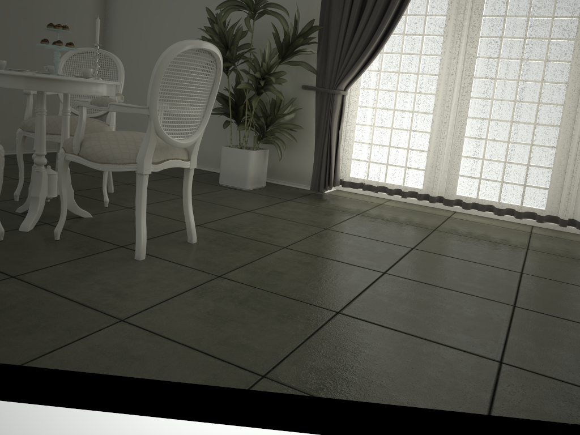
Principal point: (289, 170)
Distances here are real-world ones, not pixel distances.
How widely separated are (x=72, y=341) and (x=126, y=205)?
75.5 inches

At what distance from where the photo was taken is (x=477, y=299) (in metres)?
2.32

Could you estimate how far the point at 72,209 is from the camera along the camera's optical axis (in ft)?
9.72

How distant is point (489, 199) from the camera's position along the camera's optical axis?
400 centimetres

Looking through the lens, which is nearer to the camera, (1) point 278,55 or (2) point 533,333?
(2) point 533,333

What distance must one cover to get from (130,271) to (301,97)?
9.41 ft

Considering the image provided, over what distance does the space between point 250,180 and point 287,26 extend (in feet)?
4.43

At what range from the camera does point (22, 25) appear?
4.99 m

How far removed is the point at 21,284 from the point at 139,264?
50 cm

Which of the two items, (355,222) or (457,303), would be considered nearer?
(457,303)

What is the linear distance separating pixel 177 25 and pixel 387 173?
109 inches

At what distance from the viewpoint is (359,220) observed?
3.69 meters

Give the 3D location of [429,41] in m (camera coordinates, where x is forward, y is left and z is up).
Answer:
(4.05, -1.13, 1.04)

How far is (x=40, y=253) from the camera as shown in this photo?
235 cm

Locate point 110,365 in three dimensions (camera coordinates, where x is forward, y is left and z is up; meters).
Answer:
(1.48, 0.53, -0.58)

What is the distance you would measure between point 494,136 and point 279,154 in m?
1.82

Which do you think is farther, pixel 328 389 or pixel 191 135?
pixel 191 135

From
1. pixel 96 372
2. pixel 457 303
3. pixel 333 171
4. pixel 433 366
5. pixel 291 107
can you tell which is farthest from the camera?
pixel 291 107

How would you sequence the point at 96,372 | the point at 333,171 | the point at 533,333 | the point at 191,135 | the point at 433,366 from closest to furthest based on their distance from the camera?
the point at 96,372 → the point at 433,366 → the point at 533,333 → the point at 191,135 → the point at 333,171

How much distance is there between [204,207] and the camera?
361 cm

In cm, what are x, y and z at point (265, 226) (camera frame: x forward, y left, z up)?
(325, 16, -36)

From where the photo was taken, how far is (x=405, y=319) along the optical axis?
2.01 meters

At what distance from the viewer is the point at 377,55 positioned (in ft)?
13.6
